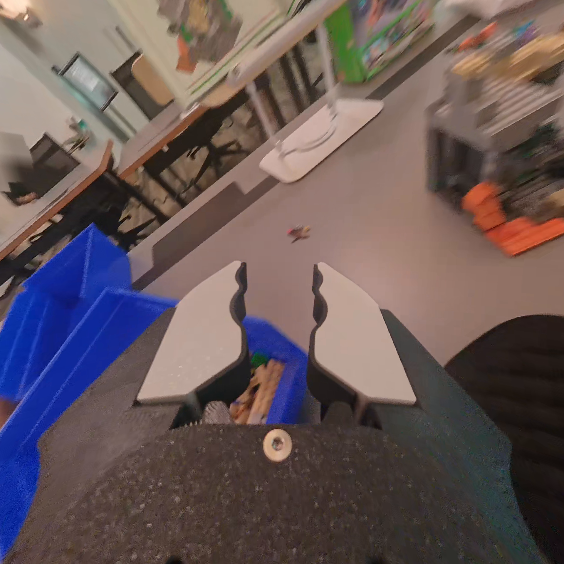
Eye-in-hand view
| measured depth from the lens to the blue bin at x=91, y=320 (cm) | 31.3 |
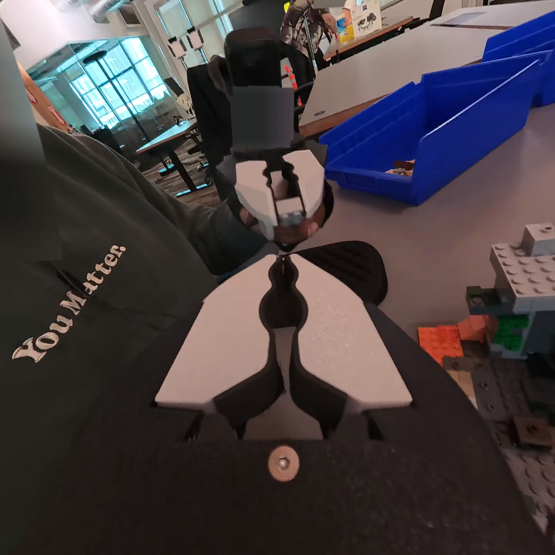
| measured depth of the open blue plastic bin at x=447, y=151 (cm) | 36.3 |
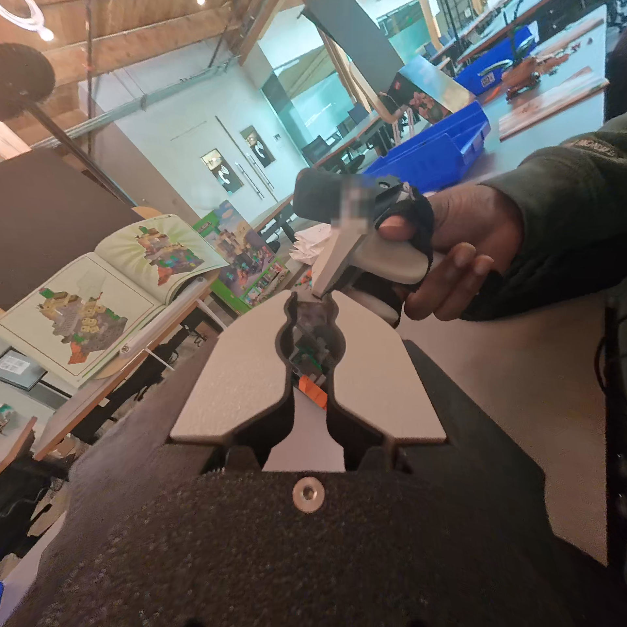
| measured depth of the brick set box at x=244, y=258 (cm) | 73.9 |
